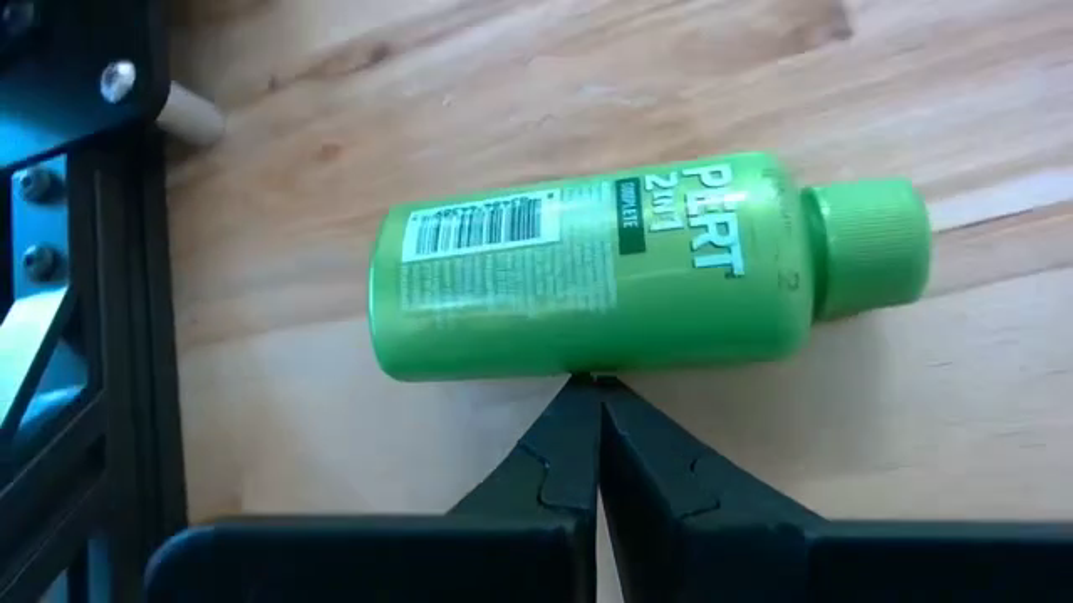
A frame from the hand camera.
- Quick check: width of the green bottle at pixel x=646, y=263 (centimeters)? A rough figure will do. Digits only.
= 3
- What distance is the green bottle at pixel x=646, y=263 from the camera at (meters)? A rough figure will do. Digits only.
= 0.09
